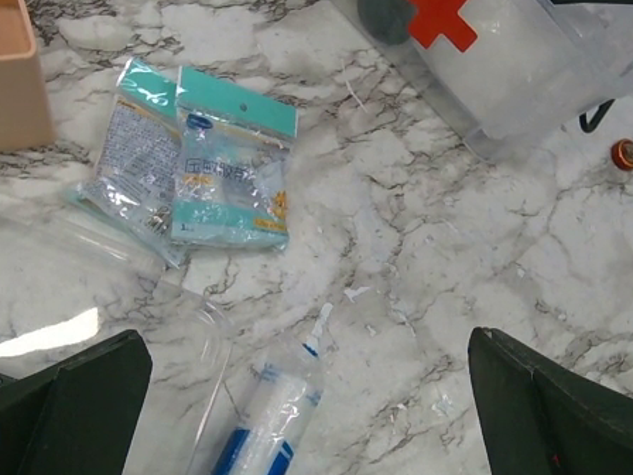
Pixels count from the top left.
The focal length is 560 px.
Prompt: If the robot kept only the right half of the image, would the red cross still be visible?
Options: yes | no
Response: yes

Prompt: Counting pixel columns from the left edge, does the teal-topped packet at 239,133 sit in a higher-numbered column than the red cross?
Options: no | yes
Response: no

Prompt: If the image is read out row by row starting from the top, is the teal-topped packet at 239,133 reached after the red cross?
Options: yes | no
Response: yes

